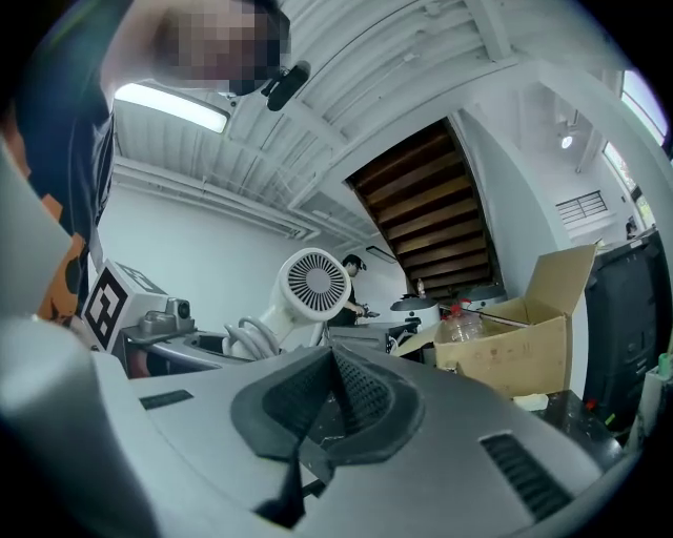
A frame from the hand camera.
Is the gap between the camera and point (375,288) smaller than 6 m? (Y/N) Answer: Y.
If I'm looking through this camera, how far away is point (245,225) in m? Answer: It's roughly 2.2 m from the lens.
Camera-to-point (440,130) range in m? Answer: The camera is 1.1 m from point (440,130).
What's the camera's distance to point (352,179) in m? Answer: Its depth is about 1.8 m.
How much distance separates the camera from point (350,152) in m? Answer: 1.3 m, roughly.
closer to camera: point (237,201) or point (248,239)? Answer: Going with point (237,201).
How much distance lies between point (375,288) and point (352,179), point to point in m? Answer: Estimated: 2.9 m.
